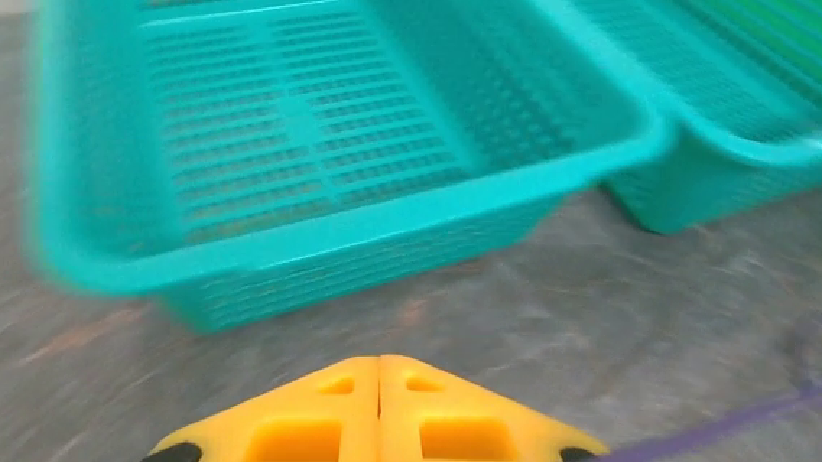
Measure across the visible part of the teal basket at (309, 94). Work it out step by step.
True size ≈ 26.1 cm
Edges: (31, 108), (627, 84)
Size in the image = sqrt((627 - 31)^2 + (108 - 84)^2) = 596 px
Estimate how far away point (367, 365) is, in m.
0.086
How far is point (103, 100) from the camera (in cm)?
28.5
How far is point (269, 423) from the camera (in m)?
0.071
